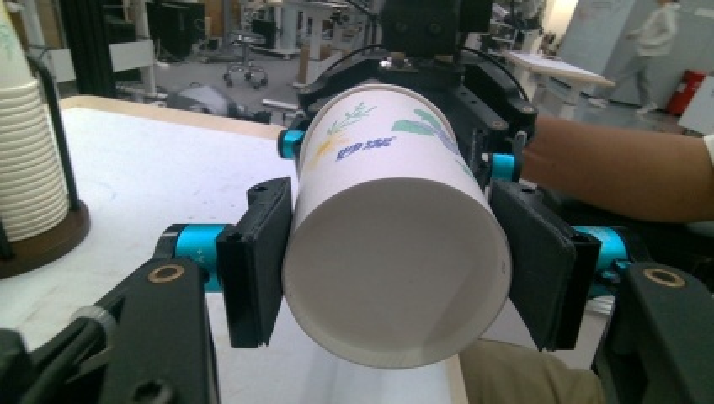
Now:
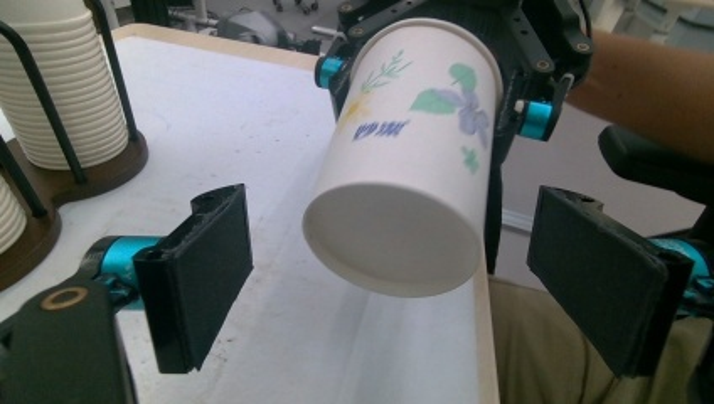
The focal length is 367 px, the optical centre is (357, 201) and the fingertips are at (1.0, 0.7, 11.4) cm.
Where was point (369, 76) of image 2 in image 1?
[334, 123]
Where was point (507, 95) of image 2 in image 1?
[472, 147]
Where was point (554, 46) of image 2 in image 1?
[502, 112]
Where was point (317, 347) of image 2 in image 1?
out of view
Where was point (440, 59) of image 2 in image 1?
[403, 105]
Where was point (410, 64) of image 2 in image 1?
[375, 108]
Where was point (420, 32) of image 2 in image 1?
[377, 92]
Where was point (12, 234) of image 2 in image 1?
out of view
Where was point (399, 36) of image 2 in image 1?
[356, 96]
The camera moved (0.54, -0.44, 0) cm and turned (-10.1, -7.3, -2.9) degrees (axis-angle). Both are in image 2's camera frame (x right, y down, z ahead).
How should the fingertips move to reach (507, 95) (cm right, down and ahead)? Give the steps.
In image 1: (472, 147)
Lens distortion: too large to triangulate
Depth ~ 15.4 cm
Right of the camera = (x - centre x) * depth / focal length = (507 - 357) * 15.4 / 367 = 6.3 cm
Down from the camera = (y - centre y) * depth / focal length = (95 - 201) * 15.4 / 367 = -4.4 cm
Offset = (right, down, depth) - fingertips = (6.3, -4.4, 15.4) - (1.0, 0.7, 11.4) = (5.3, -5.1, 4.0) cm
Would closing now pinch that exact spot? no
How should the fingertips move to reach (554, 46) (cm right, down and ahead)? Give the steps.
In image 1: (502, 112)
Lens distortion: small, but the point shifts too little to triangulate reliably
Depth ~ 17.0 cm
Right of the camera ~ 9.3 cm
Down from the camera ~ -7.3 cm
Offset = (right, down, depth) - fingertips = (9.3, -7.3, 17.0) - (1.0, 0.7, 11.4) = (8.3, -8.0, 5.6) cm
Would closing now pinch that exact spot? no
